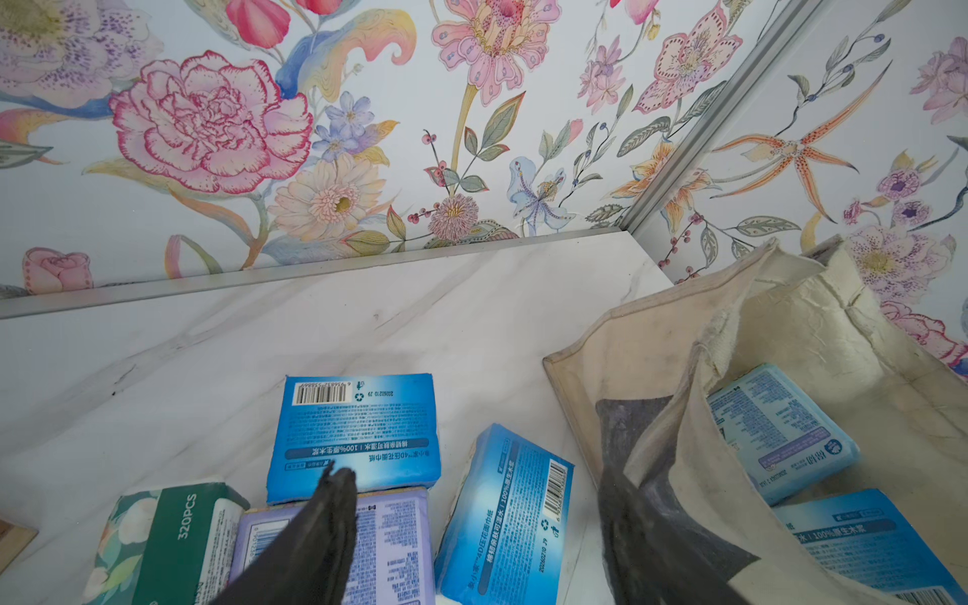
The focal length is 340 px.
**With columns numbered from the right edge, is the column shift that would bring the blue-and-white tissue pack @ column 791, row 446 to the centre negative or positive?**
Positive

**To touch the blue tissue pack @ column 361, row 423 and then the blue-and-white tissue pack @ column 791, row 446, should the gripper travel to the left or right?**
Right

